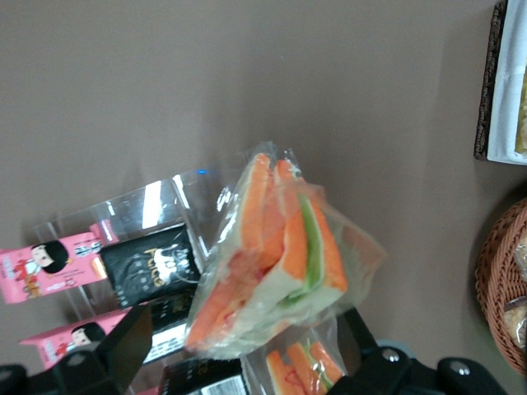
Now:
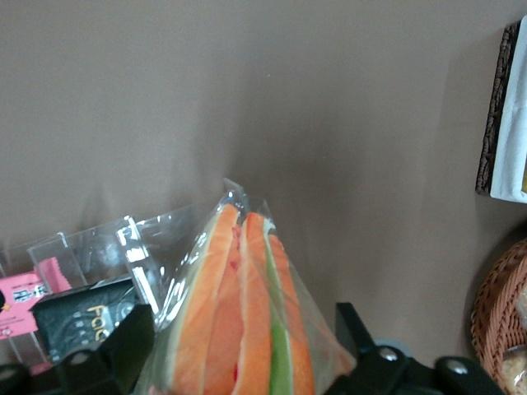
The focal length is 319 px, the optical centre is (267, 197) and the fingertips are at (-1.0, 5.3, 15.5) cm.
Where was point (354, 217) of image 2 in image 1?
[363, 185]
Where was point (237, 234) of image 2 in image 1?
[270, 175]
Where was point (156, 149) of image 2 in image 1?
[186, 126]
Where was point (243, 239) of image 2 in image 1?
[277, 174]
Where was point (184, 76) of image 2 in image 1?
[208, 61]
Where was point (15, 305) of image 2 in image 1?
[76, 259]
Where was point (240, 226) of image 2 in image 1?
[272, 170]
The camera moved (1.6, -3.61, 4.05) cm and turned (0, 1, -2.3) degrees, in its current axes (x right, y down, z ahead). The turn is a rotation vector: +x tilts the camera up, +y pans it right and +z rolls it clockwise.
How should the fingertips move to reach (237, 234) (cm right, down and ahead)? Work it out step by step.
Match in image 1: (270, 175)
Lens distortion: small
With the camera's turn undone = (270, 175) rotated by (0, -1, 2.3) degrees = (265, 175)
Disparity in y = 175 - 234 = -59 px
Pixels from centre = 175 - 197 = -22 px
Depth = (focal length * move down - pixels from centre * move ahead) / disparity = (319 * (-3.61) - (-22) * 4.05) / (-59) = (-1151.59 - (-89.1)) / (-59) = -1062.49 / (-59) = 18.0 cm
Right of the camera = (x - centre x) * depth / focal length = (237 - 267) * 18.0 / 319 = -1.7 cm
Down from the camera = (y - centre y) * depth / focal length = (234 - 197) * 18.0 / 319 = 2.1 cm
From the fingertips = (right, down, depth) - fingertips = (-1.7, 2.1, 18.0) - (-1.0, 5.3, 15.5) = (-0.7, -3.2, 2.5) cm
Between the fingers? no
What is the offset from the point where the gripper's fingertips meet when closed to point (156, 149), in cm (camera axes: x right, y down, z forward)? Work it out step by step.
Match in image 1: (186, 126)
Lens distortion: small
With the camera's turn undone = (186, 126) rotated by (0, -1, 2.3) degrees = (183, 122)
Disparity in x = 183 - 156 = 27 px
Pixels from centre = 183 - 267 = -84 px
Depth = (focal length * move right - pixels from centre * move ahead) / disparity = (319 * 1.6 - (-84) * 4.05) / 27 = (510.4 - (-340.2)) / 27 = 850.6 / 27 = 31.5 cm
Right of the camera = (x - centre x) * depth / focal length = (156 - 267) * 31.5 / 319 = -11.0 cm
Down from the camera = (y - centre y) * depth / focal length = (149 - 197) * 31.5 / 319 = -4.7 cm
From the fingertips = (right, down, depth) - fingertips = (-11.0, -4.7, 31.5) - (-1.0, 5.3, 15.5) = (-10.0, -10.0, 16.0) cm
Between the fingers? no
